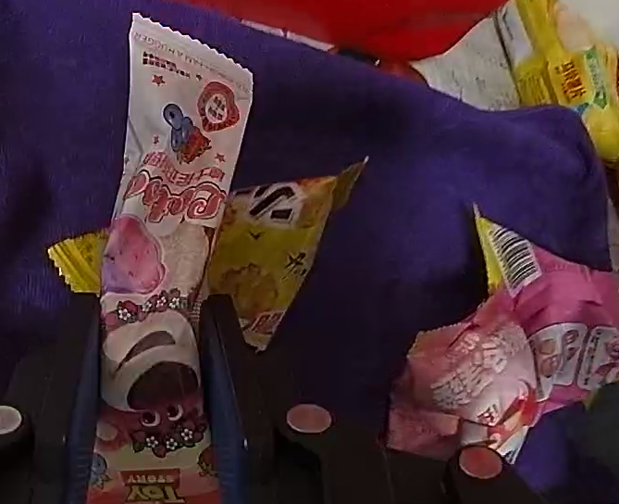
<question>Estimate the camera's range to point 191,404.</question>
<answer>4.3 inches</answer>
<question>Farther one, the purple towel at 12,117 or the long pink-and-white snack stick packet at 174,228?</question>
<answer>the purple towel</answer>
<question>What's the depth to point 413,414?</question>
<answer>7.4 inches</answer>
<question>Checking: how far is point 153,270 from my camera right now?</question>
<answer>4.5 inches</answer>
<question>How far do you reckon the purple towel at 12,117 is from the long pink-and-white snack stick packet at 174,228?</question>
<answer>2.9 inches</answer>
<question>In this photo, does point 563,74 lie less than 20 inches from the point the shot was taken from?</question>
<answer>yes</answer>
